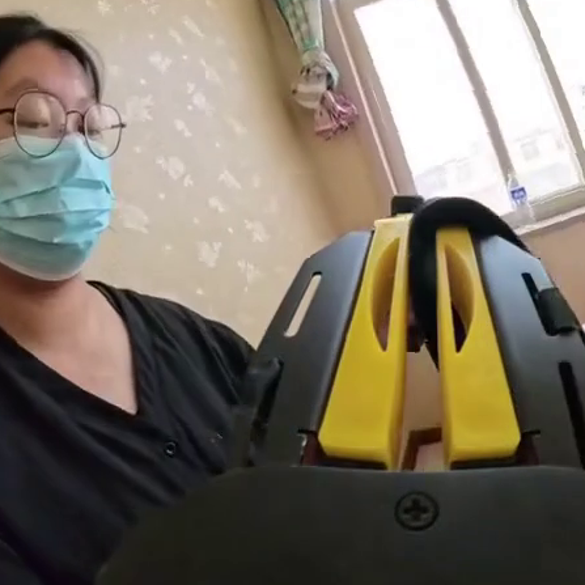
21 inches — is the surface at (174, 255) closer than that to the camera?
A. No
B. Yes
A
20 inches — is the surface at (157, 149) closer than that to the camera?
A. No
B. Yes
A
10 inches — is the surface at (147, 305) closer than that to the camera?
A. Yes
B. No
B
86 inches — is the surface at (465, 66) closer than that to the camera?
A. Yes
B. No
A
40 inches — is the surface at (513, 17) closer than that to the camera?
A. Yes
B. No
B
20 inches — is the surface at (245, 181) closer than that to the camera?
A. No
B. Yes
A
